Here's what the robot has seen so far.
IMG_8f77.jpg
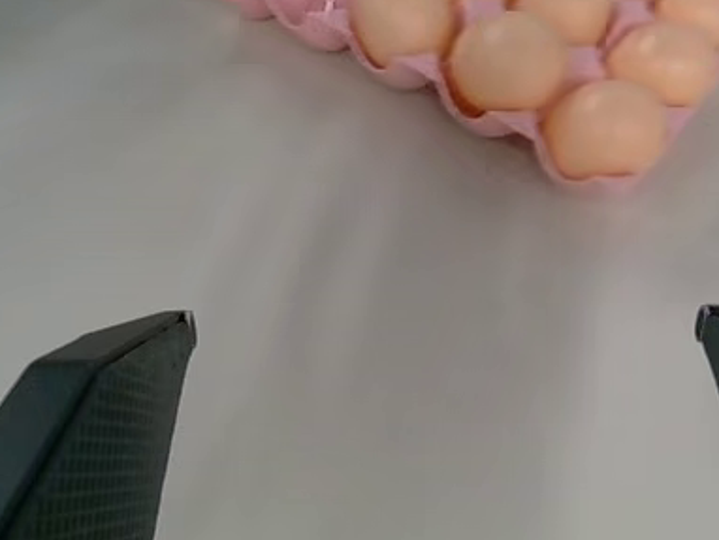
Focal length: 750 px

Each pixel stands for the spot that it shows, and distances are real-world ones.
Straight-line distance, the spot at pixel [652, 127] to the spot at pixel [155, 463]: 21.4 centimetres.
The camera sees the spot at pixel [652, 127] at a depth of 24.8 centimetres.
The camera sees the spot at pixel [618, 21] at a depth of 29.4 centimetres.
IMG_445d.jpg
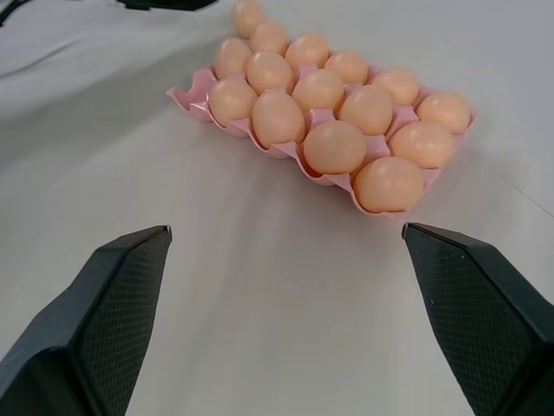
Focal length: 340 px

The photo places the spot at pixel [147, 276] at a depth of 8.3 centimetres.
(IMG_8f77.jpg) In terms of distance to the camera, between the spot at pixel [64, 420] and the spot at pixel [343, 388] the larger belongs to the spot at pixel [343, 388].
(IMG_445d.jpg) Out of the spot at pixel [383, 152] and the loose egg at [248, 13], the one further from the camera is the loose egg at [248, 13].
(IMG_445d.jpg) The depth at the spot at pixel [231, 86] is 26.6 centimetres.
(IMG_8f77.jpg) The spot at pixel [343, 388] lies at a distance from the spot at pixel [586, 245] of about 10.4 centimetres.
